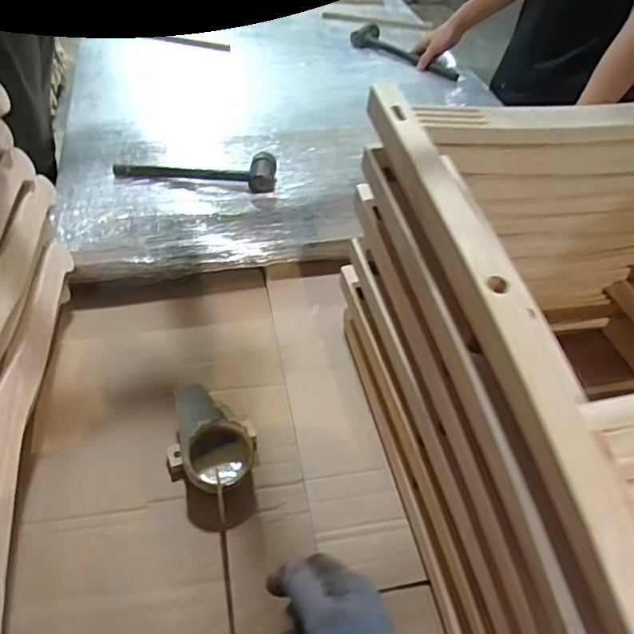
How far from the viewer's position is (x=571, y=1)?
3.880 ft

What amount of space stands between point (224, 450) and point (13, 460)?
0.23 m

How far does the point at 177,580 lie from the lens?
24.36 inches

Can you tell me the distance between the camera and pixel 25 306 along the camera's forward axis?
0.70m

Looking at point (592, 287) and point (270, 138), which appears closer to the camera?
point (592, 287)

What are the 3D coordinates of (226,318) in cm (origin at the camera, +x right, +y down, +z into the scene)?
(-14.9, 0.2, 90.9)

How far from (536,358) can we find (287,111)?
3.473ft

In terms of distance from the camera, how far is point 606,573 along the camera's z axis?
0.33 meters

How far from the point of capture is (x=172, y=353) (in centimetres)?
84.9

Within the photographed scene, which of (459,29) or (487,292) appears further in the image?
(459,29)

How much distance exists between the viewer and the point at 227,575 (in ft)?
2.00

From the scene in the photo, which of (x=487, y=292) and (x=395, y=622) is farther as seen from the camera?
(x=395, y=622)

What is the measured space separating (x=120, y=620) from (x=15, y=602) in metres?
0.11

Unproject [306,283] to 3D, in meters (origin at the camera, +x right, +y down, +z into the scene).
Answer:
(-0.019, -0.059, 0.961)

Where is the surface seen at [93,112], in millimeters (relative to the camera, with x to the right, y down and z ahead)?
(-499, -457, 1240)

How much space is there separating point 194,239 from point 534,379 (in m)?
0.69

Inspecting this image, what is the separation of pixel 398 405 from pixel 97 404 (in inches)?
16.48

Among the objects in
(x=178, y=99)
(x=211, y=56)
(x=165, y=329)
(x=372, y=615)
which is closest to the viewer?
(x=372, y=615)

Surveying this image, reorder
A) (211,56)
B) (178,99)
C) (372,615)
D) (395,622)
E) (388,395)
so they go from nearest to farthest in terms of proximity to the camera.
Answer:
(372,615) → (395,622) → (388,395) → (178,99) → (211,56)

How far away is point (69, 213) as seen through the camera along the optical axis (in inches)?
37.57

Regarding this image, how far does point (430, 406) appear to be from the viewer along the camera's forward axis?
0.56 metres

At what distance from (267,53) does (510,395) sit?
142.1 centimetres

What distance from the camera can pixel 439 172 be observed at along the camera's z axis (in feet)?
1.74
